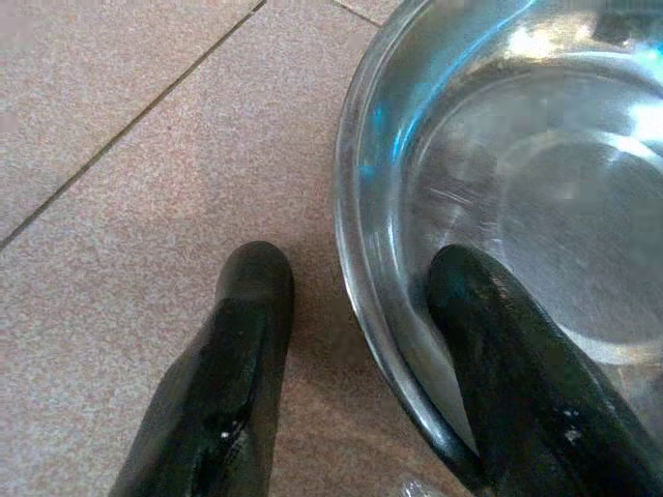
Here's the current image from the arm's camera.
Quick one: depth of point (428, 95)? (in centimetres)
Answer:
~11.9 cm
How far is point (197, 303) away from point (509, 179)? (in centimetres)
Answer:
~9.6 cm
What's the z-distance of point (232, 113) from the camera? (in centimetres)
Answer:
~13.5 cm
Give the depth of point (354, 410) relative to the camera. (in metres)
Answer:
~0.099 m
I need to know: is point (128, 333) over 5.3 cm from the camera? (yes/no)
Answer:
yes
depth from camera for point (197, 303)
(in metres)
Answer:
~0.109 m
